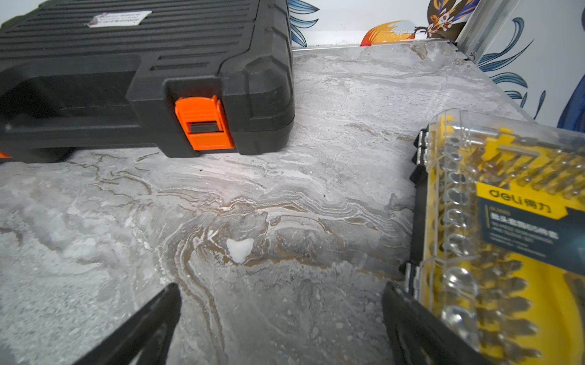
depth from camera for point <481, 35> Around 29.3 centimetres.
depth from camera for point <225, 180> Around 19.9 centimetres.
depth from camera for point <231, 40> Around 19.1 centimetres.
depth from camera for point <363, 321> Around 12.8 centimetres.
